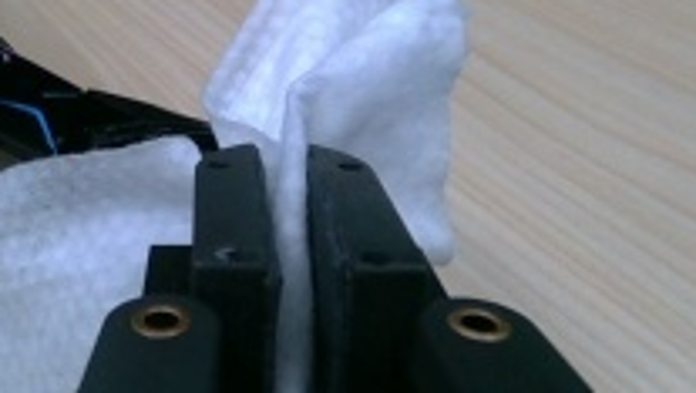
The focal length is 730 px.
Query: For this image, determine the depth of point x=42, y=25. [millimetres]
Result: 254 millimetres
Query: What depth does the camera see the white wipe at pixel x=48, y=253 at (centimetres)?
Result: 10.4 centimetres
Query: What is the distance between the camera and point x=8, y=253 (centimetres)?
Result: 10.3 centimetres
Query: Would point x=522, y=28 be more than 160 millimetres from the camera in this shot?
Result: yep
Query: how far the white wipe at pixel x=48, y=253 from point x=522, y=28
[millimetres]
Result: 213 millimetres
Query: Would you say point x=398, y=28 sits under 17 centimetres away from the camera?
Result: yep
